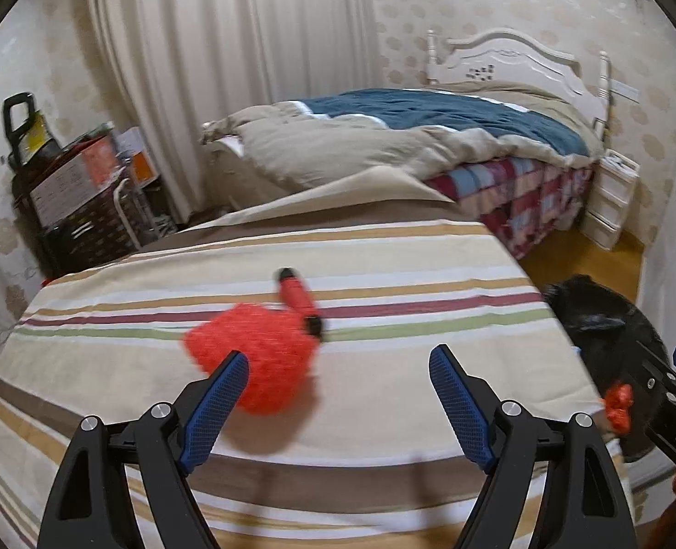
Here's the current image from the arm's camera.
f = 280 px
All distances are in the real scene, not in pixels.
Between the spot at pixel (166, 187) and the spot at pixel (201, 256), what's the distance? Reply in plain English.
Roughly 161.4 centimetres.

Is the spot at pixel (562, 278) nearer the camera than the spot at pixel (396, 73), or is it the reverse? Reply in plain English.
The spot at pixel (562, 278) is closer to the camera.

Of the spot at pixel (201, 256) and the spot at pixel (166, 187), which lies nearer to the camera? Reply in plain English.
That would be the spot at pixel (201, 256).

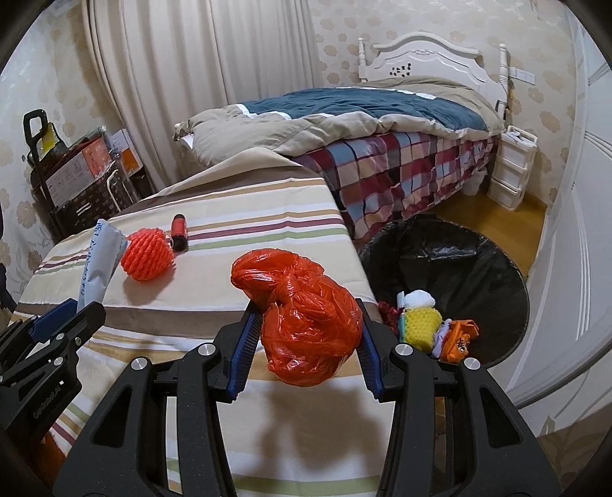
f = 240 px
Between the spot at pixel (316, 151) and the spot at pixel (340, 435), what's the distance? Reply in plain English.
Roughly 53.5 centimetres.

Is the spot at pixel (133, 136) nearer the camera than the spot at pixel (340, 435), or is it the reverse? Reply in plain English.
The spot at pixel (340, 435) is closer to the camera.

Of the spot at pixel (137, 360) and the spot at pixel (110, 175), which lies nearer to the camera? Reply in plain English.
That would be the spot at pixel (137, 360).

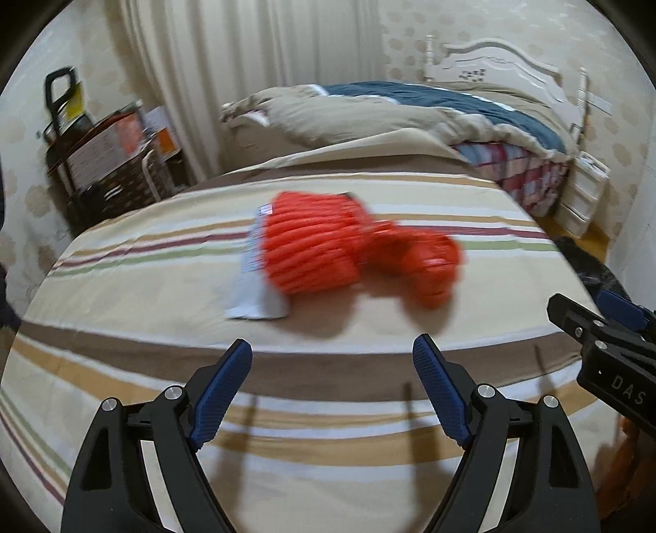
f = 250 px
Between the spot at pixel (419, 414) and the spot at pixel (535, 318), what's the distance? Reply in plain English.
Roughly 11.5 centimetres.

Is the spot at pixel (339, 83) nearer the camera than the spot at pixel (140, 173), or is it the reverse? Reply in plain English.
The spot at pixel (140, 173) is closer to the camera.

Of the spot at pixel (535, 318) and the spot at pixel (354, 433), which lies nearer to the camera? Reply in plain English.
That would be the spot at pixel (354, 433).

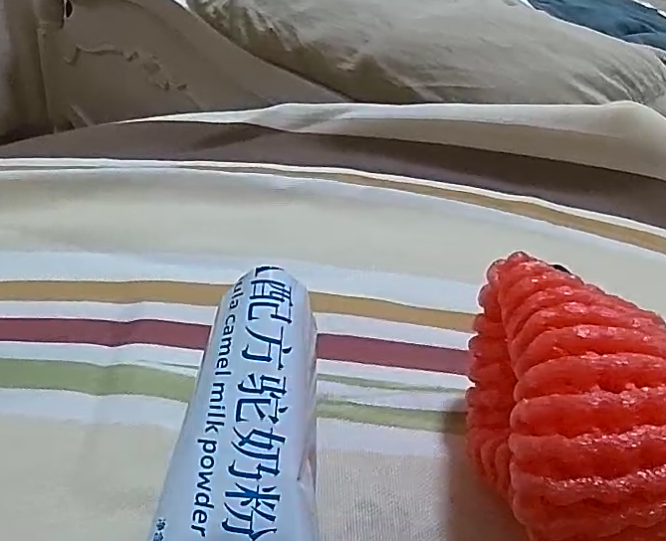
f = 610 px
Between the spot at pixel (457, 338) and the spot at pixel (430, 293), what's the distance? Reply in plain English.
Roughly 2.3 centimetres.

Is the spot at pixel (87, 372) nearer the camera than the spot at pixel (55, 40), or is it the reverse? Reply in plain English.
The spot at pixel (87, 372) is closer to the camera.

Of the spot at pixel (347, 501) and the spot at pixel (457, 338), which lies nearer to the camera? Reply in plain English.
That would be the spot at pixel (347, 501).

